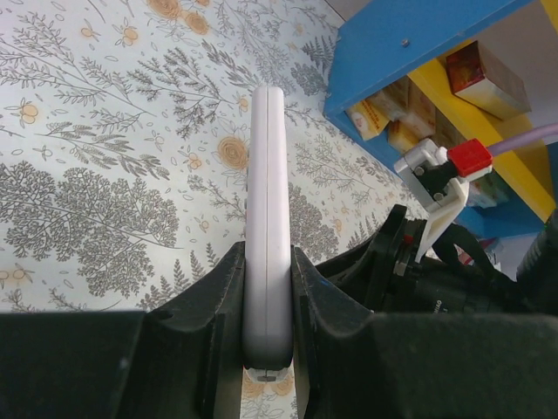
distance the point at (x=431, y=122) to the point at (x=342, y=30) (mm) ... 211
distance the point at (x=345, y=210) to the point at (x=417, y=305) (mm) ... 262
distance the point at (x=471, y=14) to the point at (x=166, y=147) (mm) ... 339
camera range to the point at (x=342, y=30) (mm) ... 557
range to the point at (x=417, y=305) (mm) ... 234
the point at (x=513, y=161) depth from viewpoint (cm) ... 55.6
